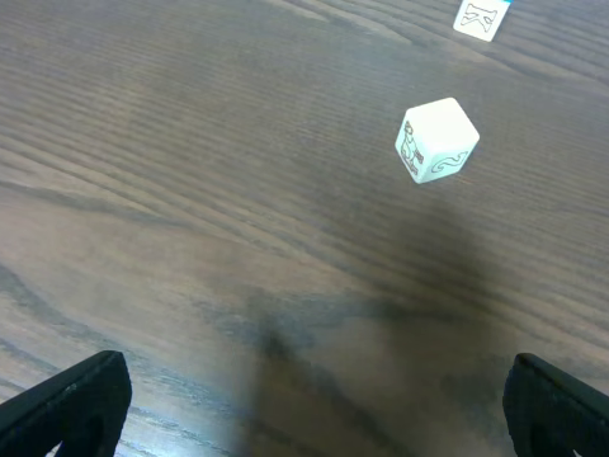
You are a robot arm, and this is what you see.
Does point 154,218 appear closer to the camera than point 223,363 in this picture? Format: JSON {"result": false}
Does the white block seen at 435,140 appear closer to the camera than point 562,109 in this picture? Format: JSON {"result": true}
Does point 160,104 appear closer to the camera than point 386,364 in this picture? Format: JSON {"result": false}
